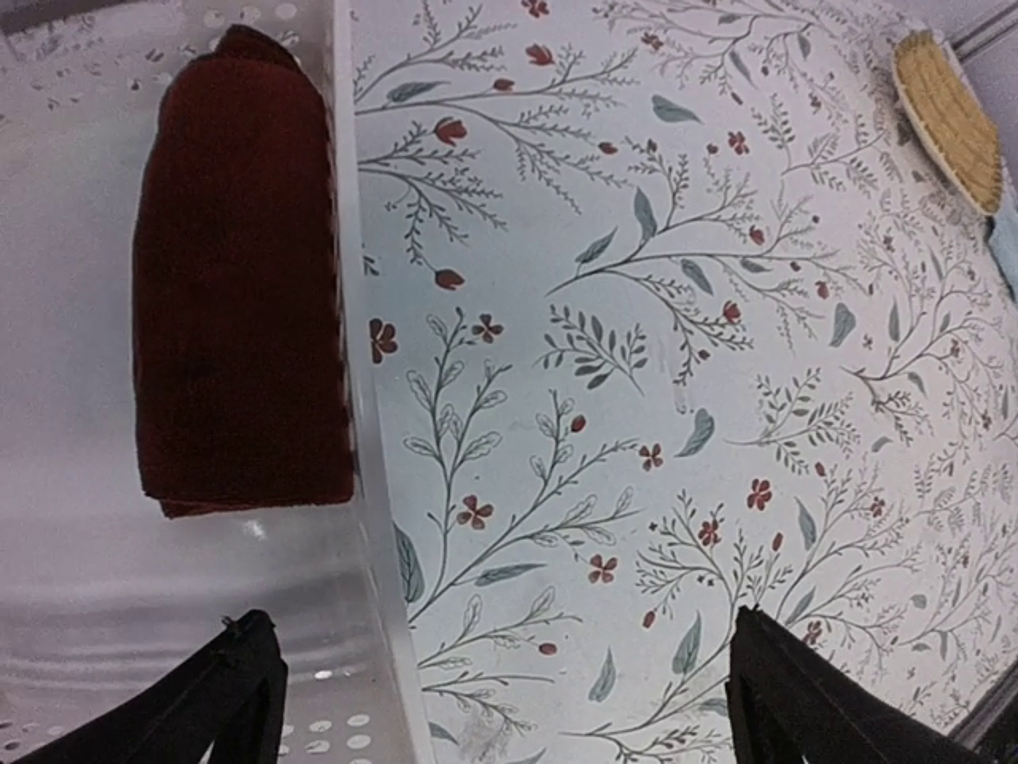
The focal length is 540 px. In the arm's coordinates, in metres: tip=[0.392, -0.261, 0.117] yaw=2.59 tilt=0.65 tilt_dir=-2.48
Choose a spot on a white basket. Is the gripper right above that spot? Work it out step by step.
White basket: at (115, 589)
Where the gripper would land: (432, 550)
Gap right in the picture ≈ -0.134 m
Gap up in the picture ≈ -0.023 m
Picture right, in the arm's axes = (cos(yaw), sin(yaw)) = (cos(2.59), sin(2.59)) = (-0.852, 0.524)
Picture up, in the arm's axes = (-sin(yaw), cos(yaw)) = (-0.524, -0.852)
Move = gap right × picture right + gap up × picture up = -0.134 × (-0.852, 0.524) + (-0.023) × (-0.524, -0.852) = (0.126, -0.051) m
Target = tip + move = (0.392, -0.261) + (0.126, -0.051) = (0.518, -0.312) m
Length of the move = √(0.126² + (-0.051)²) = 0.136 m
Lined up (within 0.02 m)? 0.136 ≥ 0.02, so no
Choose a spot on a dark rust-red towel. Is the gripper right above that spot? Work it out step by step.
Dark rust-red towel: at (239, 366)
Where the gripper would land: (432, 550)
Gap right in the picture ≈ -0.064 m
Gap up in the picture ≈ 0.063 m
Picture right, in the arm's axes = (cos(yaw), sin(yaw)) = (cos(2.59), sin(2.59)) = (-0.852, 0.524)
Picture up, in the arm's axes = (-sin(yaw), cos(yaw)) = (-0.524, -0.852)
Move = gap right × picture right + gap up × picture up = -0.064 × (-0.852, 0.524) + 0.063 × (-0.524, -0.852) = (0.022, -0.087) m
Target = tip + move = (0.392, -0.261) + (0.022, -0.087) = (0.414, -0.348) m
Length of the move = √(0.022² + (-0.087)²) = 0.090 m
Lined up (within 0.02 m)? 0.090 ≥ 0.02, so no
